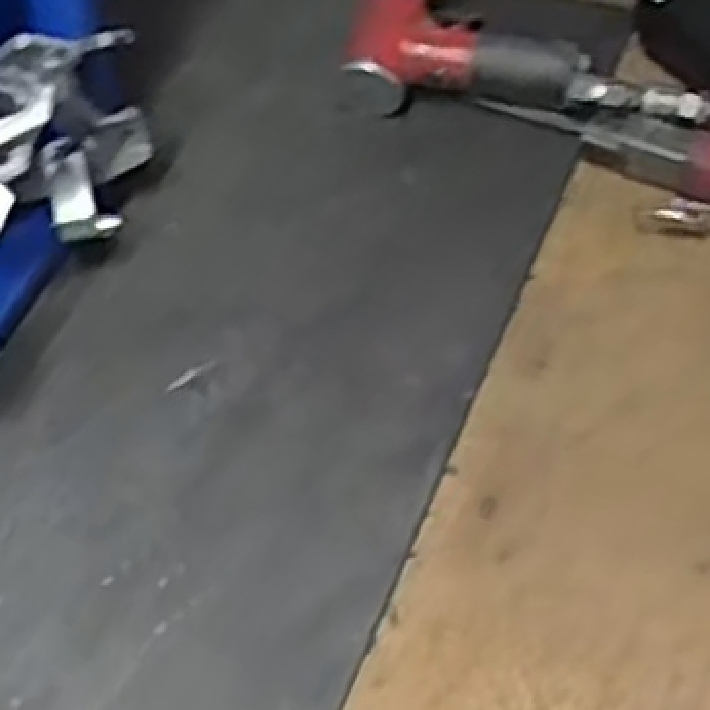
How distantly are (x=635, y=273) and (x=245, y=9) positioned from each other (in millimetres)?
292

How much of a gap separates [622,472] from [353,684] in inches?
6.16

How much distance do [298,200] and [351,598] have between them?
23.5cm

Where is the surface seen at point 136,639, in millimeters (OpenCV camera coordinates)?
(-91, 117, 570)

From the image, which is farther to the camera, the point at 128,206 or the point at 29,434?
the point at 128,206

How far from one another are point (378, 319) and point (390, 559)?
0.128m

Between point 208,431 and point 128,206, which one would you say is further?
point 128,206

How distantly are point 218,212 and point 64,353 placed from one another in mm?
119

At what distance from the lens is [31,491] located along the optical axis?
61.1 centimetres

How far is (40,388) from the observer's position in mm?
646

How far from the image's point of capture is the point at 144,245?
70.3 centimetres

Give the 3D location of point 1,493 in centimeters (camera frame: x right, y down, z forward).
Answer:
(-15.8, 6.1, 60.9)

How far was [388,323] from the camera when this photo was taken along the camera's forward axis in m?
0.660

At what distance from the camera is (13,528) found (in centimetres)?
60.1

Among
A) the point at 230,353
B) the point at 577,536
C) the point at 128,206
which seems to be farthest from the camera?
the point at 128,206

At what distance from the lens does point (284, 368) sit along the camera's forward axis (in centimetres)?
64.6

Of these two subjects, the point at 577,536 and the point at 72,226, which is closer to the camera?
the point at 577,536

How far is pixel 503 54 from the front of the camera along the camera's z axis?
728 mm

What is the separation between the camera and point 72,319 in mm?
672

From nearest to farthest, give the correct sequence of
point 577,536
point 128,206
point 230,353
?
point 577,536, point 230,353, point 128,206

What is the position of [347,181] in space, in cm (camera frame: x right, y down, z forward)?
(-0.4, -9.4, 71.9)

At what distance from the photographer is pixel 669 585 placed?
0.574 metres

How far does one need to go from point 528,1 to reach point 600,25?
1.80 inches
